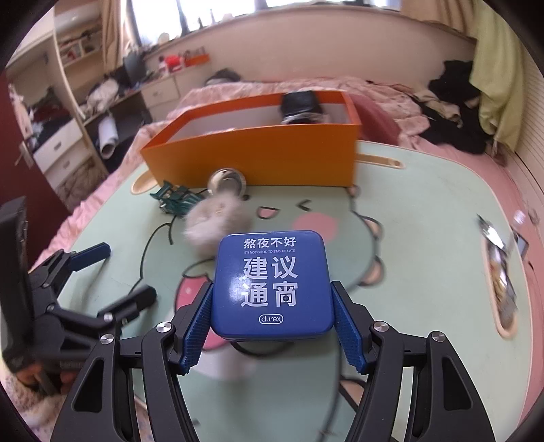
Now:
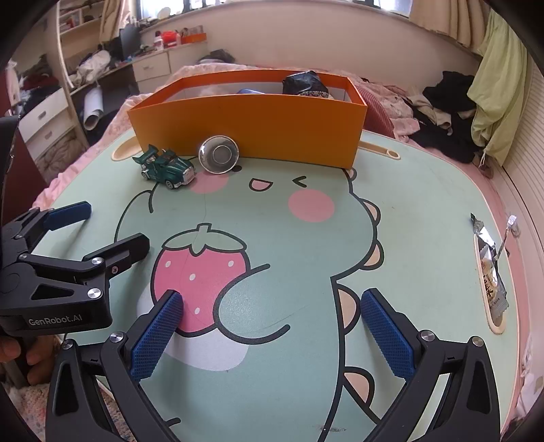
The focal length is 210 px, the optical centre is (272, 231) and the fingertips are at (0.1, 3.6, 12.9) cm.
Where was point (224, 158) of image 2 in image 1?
[233, 190]
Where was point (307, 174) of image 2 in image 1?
[311, 197]
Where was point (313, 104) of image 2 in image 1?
[307, 130]
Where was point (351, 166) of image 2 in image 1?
[352, 184]
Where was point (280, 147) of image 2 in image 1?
[283, 173]
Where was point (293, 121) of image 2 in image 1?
[291, 149]
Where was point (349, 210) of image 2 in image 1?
[351, 229]
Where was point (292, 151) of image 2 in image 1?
[295, 176]
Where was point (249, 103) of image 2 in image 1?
[250, 136]
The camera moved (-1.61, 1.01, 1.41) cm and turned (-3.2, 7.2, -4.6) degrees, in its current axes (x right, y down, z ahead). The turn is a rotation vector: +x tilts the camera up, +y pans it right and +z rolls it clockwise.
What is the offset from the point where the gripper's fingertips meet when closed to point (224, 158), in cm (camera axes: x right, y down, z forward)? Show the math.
Same point in image 1: (233, 190)
Lens distortion: too large to triangulate
Depth by eye ≈ 17.9 cm
Right of the camera ≈ -4.3 cm
Down from the camera ≈ -6.5 cm
From the fingertips = (right, down, depth) - fingertips = (-4.3, -6.5, 17.9) - (0.1, 3.6, 12.9) = (-4.4, -10.1, 5.0) cm
Is that point where the fingertips would close? no
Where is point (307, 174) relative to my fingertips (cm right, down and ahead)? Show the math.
Same point in image 1: (311, 197)
Lens distortion: small
With the camera's turn undone = (311, 197) rotated by (3.2, -7.2, 4.6) degrees = (288, 188)
Shift in x = 288 - 307 = -19 px
Pixels from centre = 288 - 272 = 16 px
Depth = (focal length × move right - pixels from centre × move ahead) / shift = (210 × (-1.61) - 16 × 1.41) / (-19) = (-338.1 - 22.56) / (-19) = -360.66 / (-19) = 19.0 cm
Right of the camera ≈ 3.3 cm
Down from the camera ≈ -5.3 cm
From the fingertips = (right, down, depth) - fingertips = (3.3, -5.3, 19.0) - (0.1, 3.6, 12.9) = (3.2, -8.9, 6.1) cm
Is that point where the fingertips would close? no
